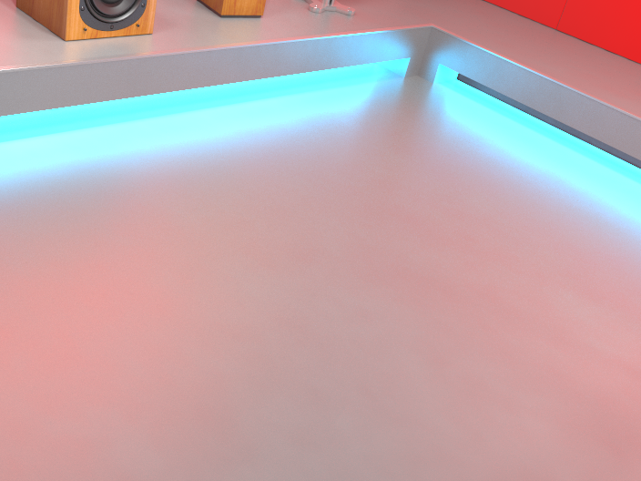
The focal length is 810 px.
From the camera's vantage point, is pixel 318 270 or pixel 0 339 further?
pixel 318 270

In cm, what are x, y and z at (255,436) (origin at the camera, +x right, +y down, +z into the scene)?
(-14, 41, 168)

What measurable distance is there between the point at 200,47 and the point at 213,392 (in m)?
1.52

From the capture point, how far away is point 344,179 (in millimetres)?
2807

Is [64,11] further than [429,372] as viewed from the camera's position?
Yes

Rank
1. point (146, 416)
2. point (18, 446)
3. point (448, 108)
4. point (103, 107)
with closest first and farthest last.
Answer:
point (18, 446)
point (146, 416)
point (103, 107)
point (448, 108)

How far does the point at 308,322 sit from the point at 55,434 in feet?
2.37

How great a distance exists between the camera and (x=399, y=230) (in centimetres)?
258

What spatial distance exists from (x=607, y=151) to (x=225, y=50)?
1.75m

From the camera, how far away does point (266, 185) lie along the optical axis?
2.64 meters

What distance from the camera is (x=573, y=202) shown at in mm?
3063

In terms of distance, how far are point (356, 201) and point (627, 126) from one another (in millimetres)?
1314

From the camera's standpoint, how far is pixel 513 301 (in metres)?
2.38

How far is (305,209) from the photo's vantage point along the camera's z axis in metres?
2.56

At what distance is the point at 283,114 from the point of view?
318 cm

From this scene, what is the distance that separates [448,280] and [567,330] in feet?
1.15

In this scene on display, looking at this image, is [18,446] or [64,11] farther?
[64,11]

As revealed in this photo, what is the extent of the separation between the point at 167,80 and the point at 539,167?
1.51m

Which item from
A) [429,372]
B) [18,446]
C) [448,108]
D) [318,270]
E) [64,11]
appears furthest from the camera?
[448,108]

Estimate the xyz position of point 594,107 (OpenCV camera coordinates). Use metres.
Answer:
(1.12, -0.55, 3.39)

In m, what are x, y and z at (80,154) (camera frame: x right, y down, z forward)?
(-0.77, -0.28, 2.53)

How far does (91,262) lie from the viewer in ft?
6.76

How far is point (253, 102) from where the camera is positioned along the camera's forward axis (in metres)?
3.21
